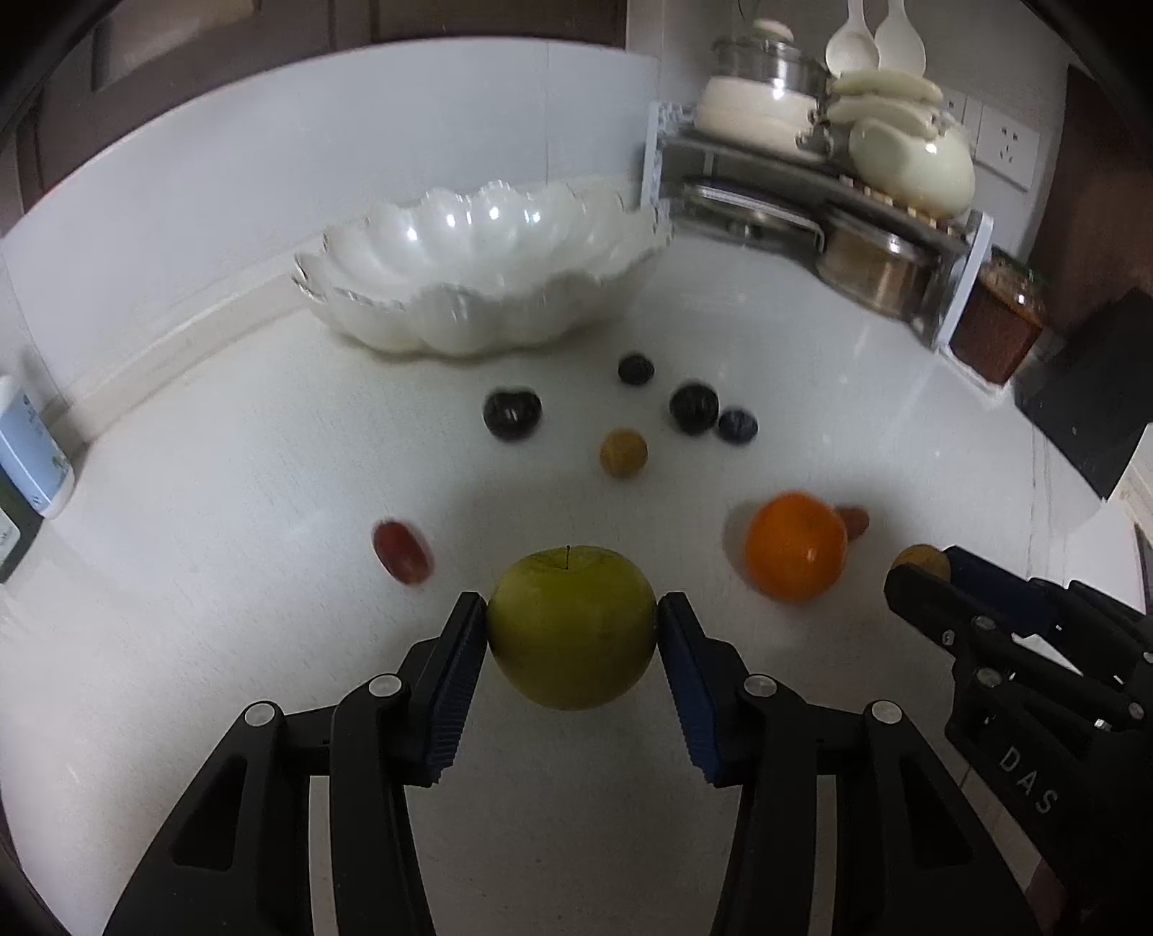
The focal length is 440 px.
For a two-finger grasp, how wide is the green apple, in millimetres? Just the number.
43
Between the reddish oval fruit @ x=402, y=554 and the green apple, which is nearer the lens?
green apple
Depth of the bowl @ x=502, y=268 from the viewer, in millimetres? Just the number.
364
